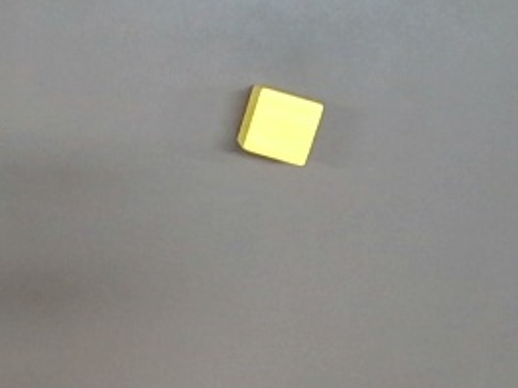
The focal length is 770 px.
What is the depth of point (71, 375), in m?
0.680
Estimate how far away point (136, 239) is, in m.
0.650
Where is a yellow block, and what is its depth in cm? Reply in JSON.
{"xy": [280, 123], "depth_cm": 57.8}
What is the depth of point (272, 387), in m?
0.680
